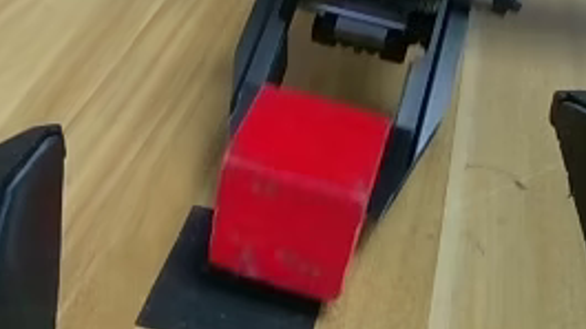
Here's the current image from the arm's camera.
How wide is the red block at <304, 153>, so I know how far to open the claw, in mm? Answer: approx. 40 mm
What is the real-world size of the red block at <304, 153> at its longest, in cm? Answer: approx. 5.8 cm
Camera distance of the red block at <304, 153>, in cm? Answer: approx. 24.7 cm
